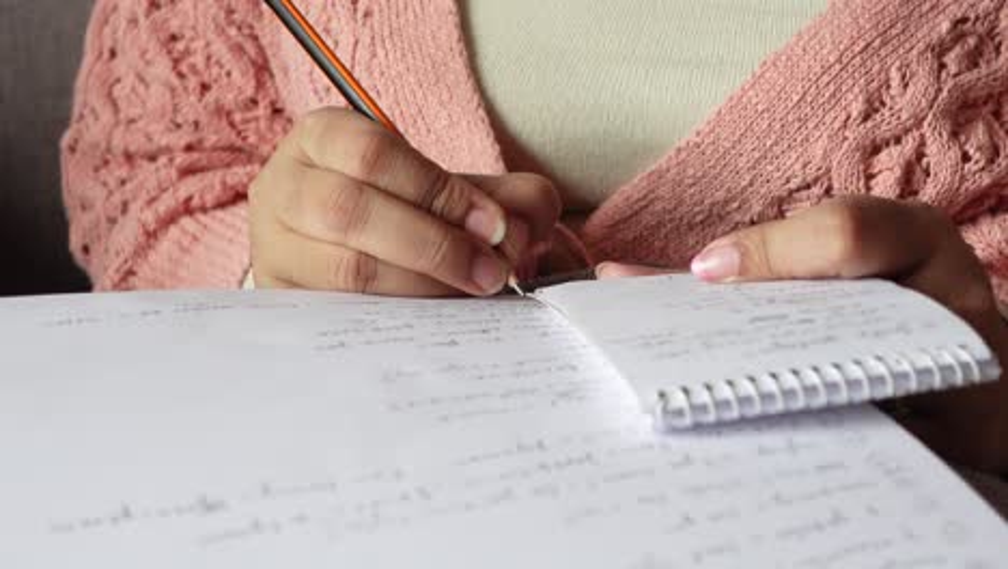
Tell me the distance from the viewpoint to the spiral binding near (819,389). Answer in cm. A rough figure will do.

45

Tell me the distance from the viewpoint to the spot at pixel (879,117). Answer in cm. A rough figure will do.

63

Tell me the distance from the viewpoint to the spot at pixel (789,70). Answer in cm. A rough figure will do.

62

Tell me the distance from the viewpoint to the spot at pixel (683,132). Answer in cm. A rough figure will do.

66

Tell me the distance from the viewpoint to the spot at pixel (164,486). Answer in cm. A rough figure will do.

41

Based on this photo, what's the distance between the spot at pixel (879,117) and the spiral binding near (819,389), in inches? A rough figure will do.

8

